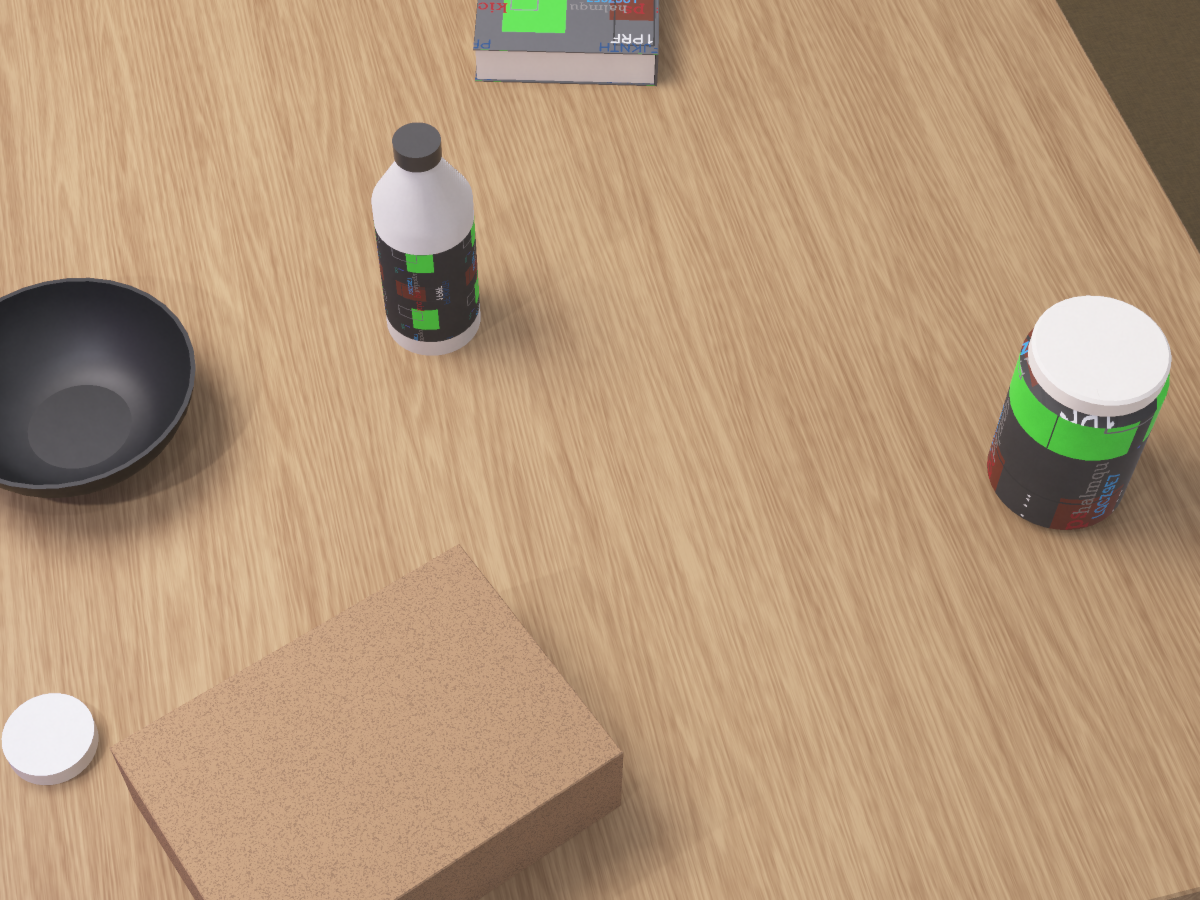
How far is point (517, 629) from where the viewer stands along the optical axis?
1100 millimetres

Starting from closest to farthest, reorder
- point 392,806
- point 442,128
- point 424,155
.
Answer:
point 392,806, point 424,155, point 442,128

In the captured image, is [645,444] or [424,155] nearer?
[424,155]

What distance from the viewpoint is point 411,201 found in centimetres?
119.1

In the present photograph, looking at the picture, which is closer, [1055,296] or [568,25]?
[1055,296]

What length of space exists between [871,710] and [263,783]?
364mm

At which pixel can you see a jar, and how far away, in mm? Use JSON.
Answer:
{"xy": [1079, 412], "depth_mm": 1129}

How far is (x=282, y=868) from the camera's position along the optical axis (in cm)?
101.7

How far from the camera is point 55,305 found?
127.2 centimetres

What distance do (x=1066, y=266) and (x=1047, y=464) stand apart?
0.770 feet

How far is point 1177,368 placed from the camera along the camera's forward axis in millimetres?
1303

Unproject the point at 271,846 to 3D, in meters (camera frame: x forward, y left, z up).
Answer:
(1.024, 0.175, -0.212)

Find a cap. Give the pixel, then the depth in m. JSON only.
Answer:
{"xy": [50, 739], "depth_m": 1.122}

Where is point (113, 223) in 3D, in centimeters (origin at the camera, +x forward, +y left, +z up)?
(136.6, 34.7, 16.1)

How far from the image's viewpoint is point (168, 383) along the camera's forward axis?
1261 millimetres

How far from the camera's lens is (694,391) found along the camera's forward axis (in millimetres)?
1287

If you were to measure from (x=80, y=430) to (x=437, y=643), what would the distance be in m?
0.322

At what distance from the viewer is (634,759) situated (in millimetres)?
1133

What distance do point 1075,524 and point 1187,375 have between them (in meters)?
0.161
